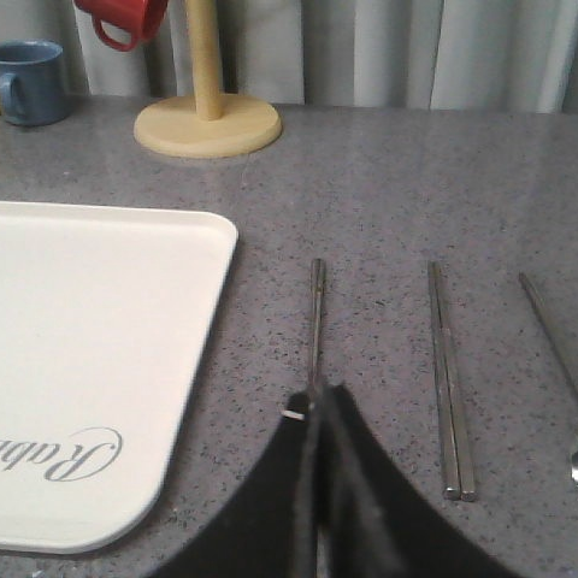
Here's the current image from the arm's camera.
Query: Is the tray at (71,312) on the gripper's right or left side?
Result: left
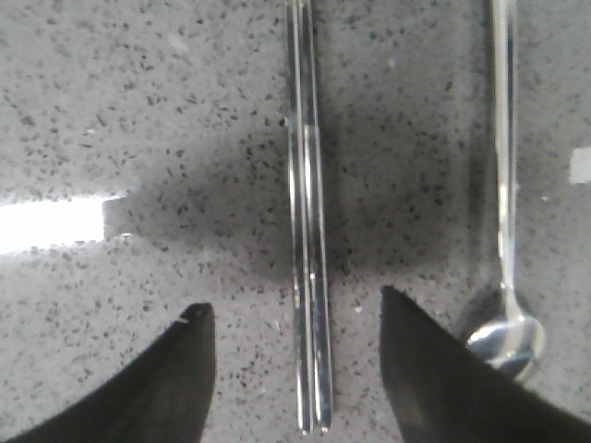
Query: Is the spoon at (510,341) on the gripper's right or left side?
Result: right
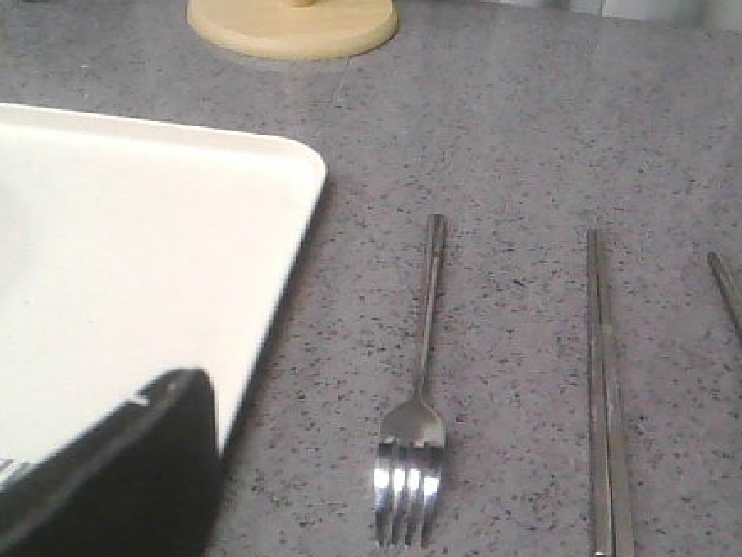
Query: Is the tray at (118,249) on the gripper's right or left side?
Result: left
